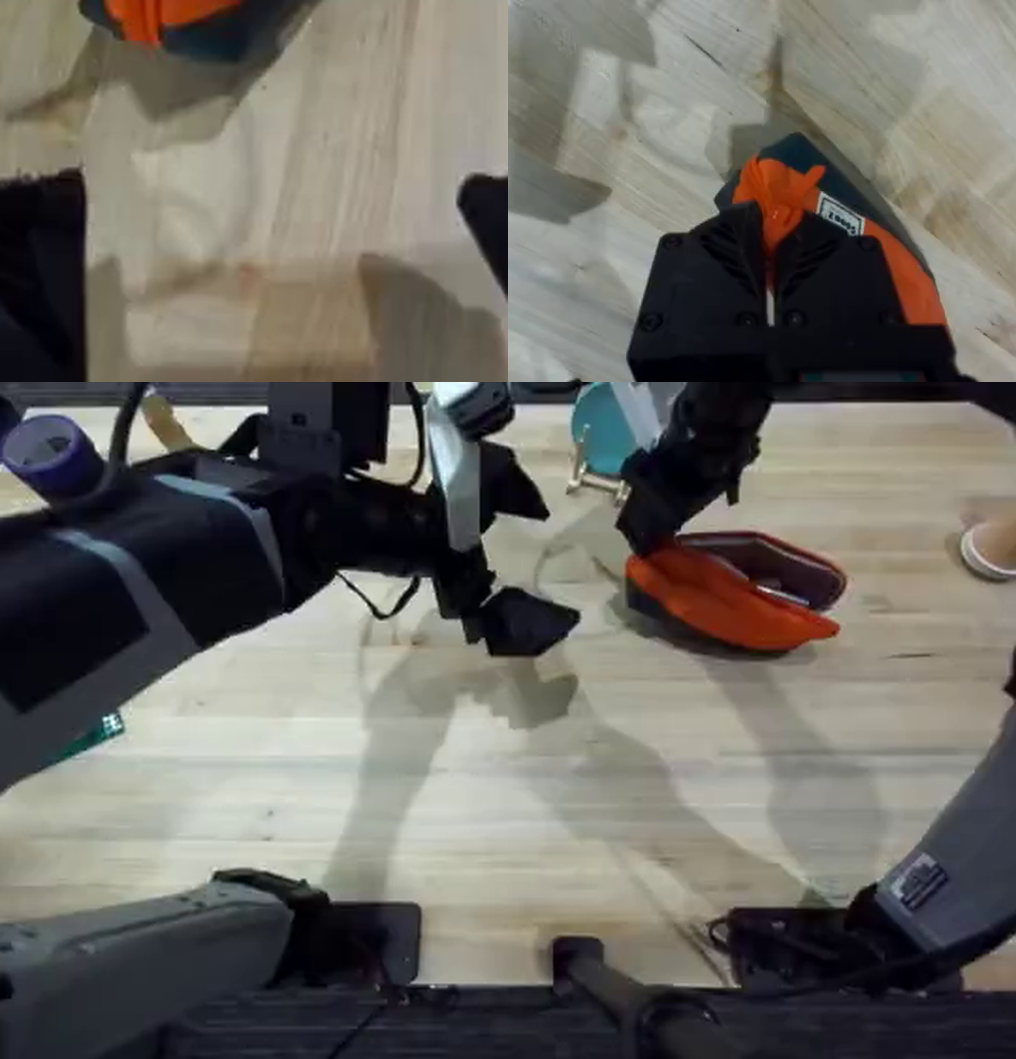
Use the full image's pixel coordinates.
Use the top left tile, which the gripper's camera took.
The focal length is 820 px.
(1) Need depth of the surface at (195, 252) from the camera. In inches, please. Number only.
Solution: 13.9
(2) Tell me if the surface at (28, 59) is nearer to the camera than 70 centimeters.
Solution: Yep.
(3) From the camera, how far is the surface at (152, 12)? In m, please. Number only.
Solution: 0.308
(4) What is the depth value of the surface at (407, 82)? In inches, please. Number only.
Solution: 15.0
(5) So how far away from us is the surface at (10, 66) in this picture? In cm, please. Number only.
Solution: 37.6
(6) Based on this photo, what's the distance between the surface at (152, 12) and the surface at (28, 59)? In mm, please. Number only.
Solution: 98
